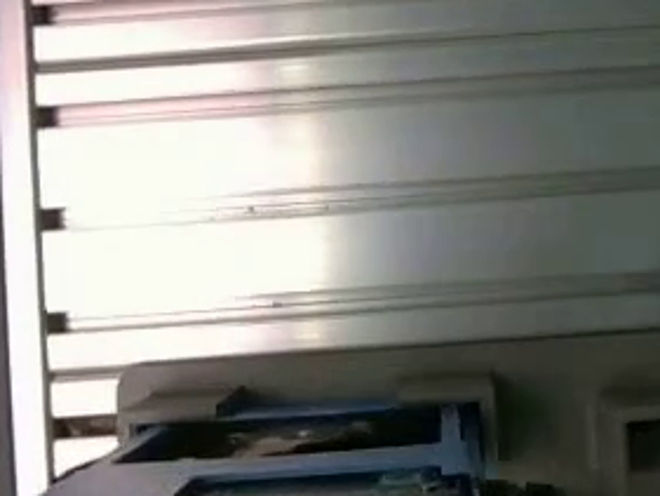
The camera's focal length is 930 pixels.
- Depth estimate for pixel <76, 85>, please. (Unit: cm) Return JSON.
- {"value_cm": 37.3}
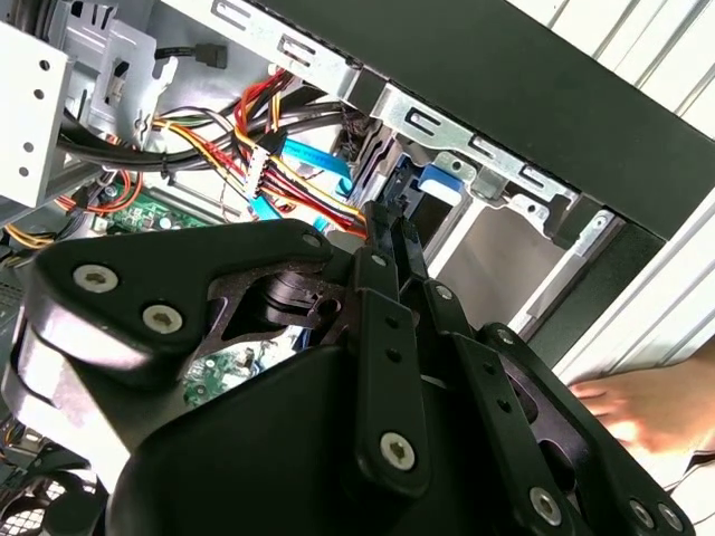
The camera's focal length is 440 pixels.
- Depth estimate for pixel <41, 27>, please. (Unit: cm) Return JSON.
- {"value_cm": 15.5}
